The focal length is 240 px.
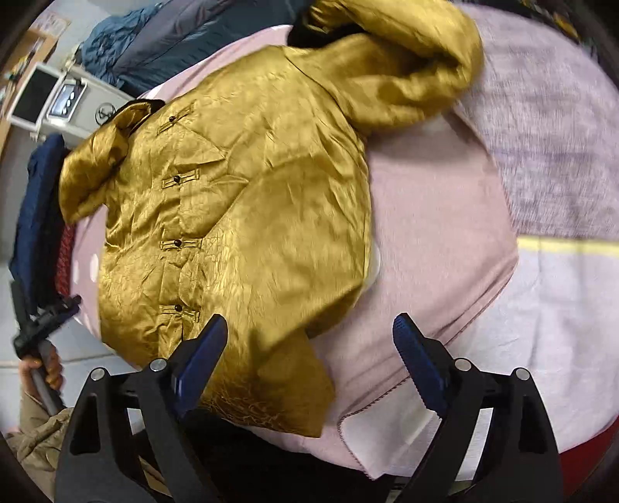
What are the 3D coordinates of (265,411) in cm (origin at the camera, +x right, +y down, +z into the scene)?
(-2.6, 10.2, 13.2)

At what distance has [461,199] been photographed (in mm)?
161

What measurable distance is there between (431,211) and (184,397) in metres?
0.198

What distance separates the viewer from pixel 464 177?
161 mm

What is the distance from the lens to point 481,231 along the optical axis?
15.4cm

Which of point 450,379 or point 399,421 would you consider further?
point 399,421

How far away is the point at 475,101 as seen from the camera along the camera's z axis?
0.157m

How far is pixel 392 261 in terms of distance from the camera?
0.177 meters

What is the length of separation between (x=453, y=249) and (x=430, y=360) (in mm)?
119

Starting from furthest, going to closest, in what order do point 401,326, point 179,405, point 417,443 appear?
point 417,443, point 401,326, point 179,405

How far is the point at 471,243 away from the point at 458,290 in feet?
0.130

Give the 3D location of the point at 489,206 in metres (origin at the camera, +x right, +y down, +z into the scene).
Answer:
(0.155, -0.043, 0.152)

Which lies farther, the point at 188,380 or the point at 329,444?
the point at 329,444

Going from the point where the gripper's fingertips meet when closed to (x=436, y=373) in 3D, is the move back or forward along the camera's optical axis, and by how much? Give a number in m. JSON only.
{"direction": "back", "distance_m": 0.060}

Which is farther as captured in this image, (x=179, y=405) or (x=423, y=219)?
(x=423, y=219)

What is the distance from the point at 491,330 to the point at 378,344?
0.098 meters

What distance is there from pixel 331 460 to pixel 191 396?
0.629 feet

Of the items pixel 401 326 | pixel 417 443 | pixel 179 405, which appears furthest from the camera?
pixel 417 443

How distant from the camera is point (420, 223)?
172 mm

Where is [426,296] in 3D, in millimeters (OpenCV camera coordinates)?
(93, 29, 165)

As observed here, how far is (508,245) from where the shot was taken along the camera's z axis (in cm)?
14.4

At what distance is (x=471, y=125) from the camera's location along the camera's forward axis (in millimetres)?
157

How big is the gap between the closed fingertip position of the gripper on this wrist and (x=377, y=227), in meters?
0.099

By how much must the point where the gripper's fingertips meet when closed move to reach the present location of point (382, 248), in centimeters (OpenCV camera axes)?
(5.9, -4.4, 5.2)

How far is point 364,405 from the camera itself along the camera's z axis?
0.172 meters

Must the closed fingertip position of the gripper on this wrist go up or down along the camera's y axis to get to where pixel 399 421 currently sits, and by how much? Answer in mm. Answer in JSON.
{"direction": "down", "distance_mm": 105}

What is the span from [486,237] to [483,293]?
0.046 meters
